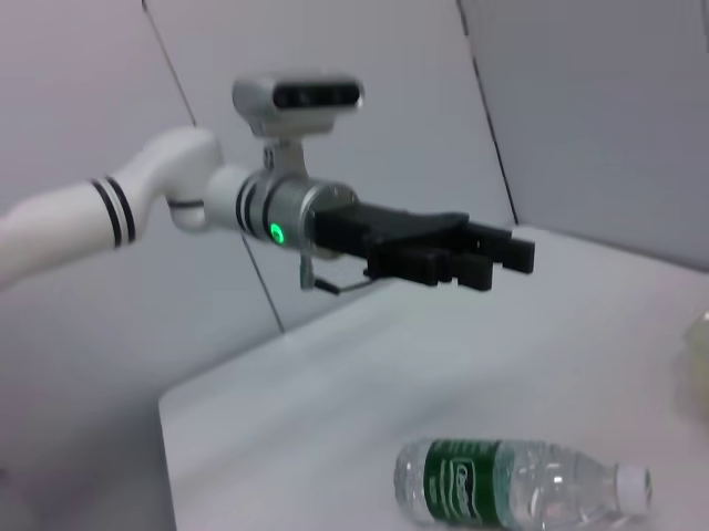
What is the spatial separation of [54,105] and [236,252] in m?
0.280

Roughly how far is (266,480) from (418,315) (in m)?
0.315

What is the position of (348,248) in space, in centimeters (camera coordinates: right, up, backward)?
(-0.9, 1.3, -46.2)

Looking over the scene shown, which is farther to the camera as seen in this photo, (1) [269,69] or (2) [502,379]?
(1) [269,69]

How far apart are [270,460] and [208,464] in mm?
79

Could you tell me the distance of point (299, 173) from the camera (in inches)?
20.45

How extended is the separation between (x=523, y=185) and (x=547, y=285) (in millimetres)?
229

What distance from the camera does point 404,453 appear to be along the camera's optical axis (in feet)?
1.684

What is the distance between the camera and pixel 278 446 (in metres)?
0.694

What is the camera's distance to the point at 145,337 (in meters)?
0.893

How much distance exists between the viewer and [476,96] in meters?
0.993

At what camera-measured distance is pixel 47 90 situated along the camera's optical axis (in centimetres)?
77.8

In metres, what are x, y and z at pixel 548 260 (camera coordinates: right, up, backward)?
(0.250, 0.008, -0.899)

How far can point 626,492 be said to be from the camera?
435 millimetres

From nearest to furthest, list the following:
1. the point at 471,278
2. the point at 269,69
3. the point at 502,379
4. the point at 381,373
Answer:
the point at 471,278
the point at 502,379
the point at 381,373
the point at 269,69

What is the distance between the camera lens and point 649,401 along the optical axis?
0.569 meters

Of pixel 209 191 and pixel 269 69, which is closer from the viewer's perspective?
pixel 209 191

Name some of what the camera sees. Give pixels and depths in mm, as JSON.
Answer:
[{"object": "bottle", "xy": [521, 488], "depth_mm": 456}]
